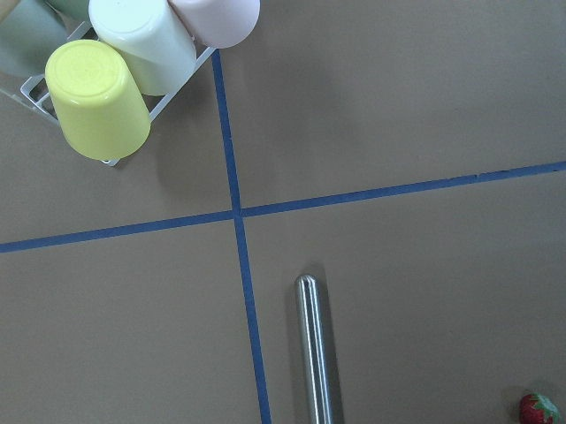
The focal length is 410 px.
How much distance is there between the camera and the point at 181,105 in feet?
1.496

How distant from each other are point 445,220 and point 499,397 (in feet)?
0.629

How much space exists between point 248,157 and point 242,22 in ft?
0.455

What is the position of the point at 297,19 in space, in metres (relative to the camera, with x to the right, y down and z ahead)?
(0.016, -0.222, 0.468)

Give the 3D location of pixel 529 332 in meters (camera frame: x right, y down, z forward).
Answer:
(0.260, 0.125, 0.434)

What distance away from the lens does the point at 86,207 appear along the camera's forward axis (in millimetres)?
444

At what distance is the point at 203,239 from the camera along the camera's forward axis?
0.441m

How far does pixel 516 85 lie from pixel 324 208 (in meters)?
0.259

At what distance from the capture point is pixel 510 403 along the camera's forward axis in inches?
16.79

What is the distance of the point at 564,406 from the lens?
42.7cm

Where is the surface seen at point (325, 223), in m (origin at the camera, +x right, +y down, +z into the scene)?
(0.046, 0.010, 0.444)

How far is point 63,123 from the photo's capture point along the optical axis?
1.068ft

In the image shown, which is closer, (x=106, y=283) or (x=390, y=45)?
(x=106, y=283)

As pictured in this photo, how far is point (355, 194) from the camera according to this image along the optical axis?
448mm

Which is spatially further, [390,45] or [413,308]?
[390,45]

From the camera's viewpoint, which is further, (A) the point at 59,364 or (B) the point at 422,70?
(B) the point at 422,70

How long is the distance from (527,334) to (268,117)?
1.186ft

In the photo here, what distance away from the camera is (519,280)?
0.439 metres

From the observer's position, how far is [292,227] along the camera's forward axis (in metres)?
0.443

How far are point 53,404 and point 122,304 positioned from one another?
122 millimetres

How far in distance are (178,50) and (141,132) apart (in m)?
0.077
